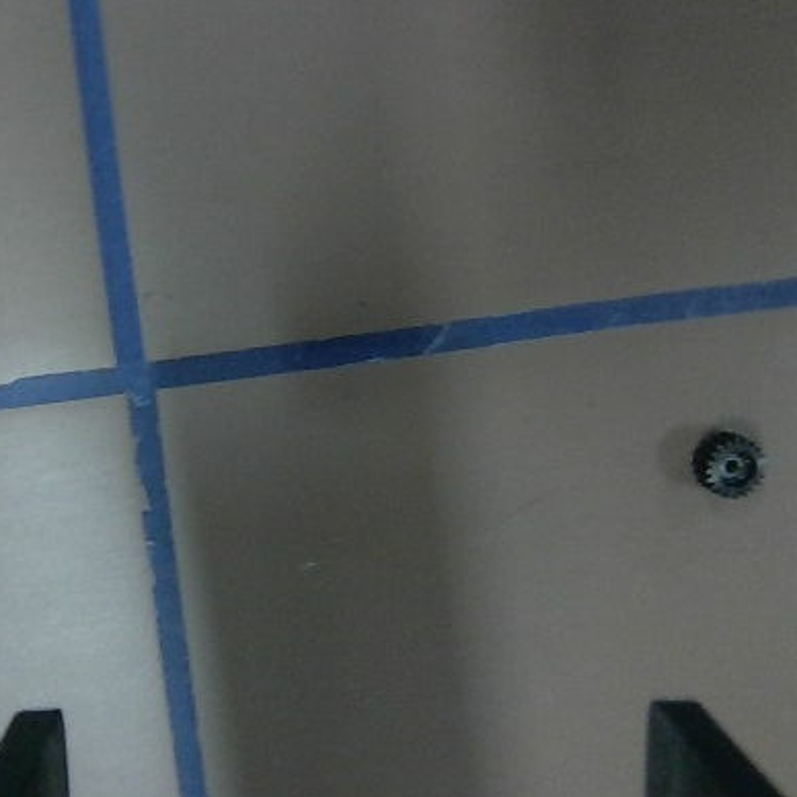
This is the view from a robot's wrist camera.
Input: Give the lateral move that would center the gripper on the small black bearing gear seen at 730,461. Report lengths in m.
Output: right 0.143 m
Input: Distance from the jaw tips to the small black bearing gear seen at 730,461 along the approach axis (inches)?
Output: 6.8 in
